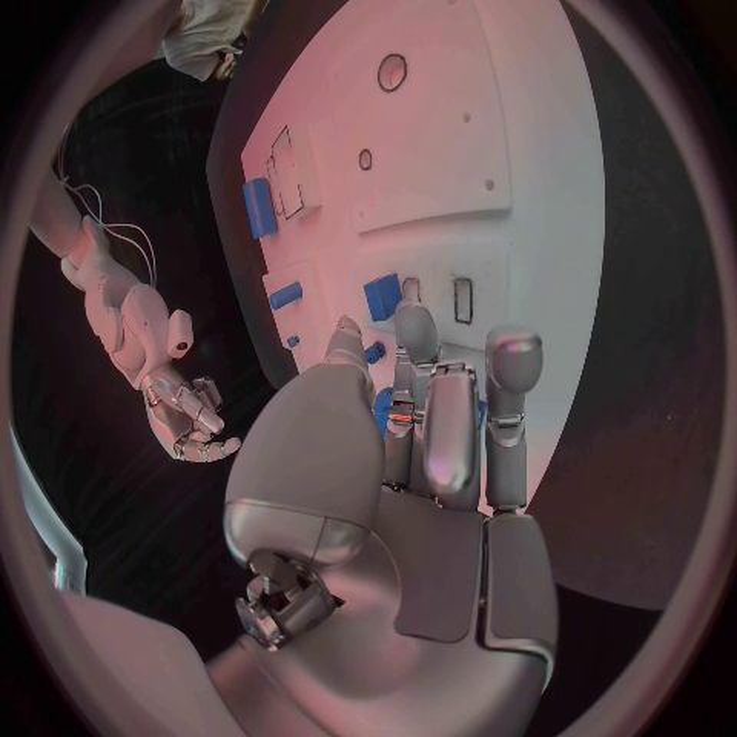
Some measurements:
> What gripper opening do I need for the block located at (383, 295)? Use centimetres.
2.5 cm
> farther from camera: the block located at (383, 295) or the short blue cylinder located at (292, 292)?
the short blue cylinder
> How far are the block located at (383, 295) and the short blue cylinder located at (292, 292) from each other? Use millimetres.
128 mm
